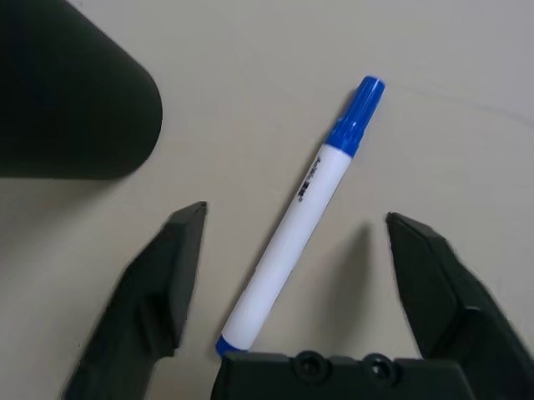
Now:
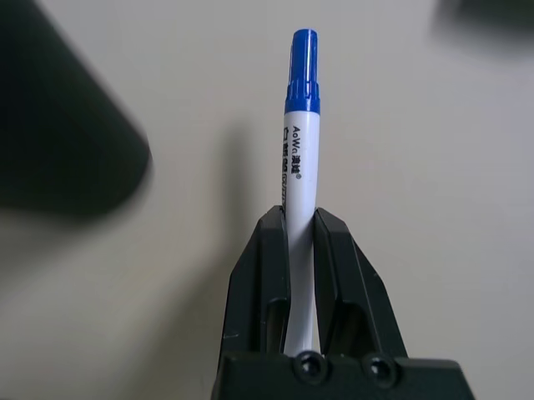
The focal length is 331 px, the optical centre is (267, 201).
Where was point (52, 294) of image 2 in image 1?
[86, 249]
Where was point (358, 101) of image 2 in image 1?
[396, 13]
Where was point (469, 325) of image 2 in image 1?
[526, 278]
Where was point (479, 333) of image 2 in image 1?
out of view
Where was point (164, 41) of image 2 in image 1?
out of view
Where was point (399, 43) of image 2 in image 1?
out of view
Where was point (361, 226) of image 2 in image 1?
[398, 168]
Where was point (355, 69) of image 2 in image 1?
out of view
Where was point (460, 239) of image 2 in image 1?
[522, 178]
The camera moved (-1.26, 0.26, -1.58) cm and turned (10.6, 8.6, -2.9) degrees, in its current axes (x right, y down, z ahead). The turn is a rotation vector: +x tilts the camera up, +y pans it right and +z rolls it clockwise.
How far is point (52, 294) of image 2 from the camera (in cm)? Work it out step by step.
Match in image 1: (86, 249)
Lens distortion: small
Without the rotation = (86, 249) rotated by (-10.6, -8.6, 2.9) degrees = (0, 311)
Parallax in x = 0 - 52 = -52 px
Pixels from centre = 0 - 267 = -267 px
Depth = (focal length * move right - pixels from centre * move ahead) / parallax = (331 * (-1.26) - (-267) * (-1.58)) / (-52) = (-417.06 - 421.86) / (-52) = -838.92 / (-52) = 16.1 cm
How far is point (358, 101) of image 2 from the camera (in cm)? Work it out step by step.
Match in image 1: (396, 13)
Lens distortion: small
Without the rotation = (396, 13) rotated by (-10.6, -8.6, 2.9) degrees = (341, 98)
Parallax in x = 341 - 358 = -17 px
Pixels from centre = 341 - 267 = 74 px
Depth = (focal length * move right - pixels from centre * move ahead) / parallax = (331 * (-1.26) - 74 * (-1.58)) / (-17) = (-417.06 - (-116.92)) / (-17) = -300.14 / (-17) = 17.7 cm
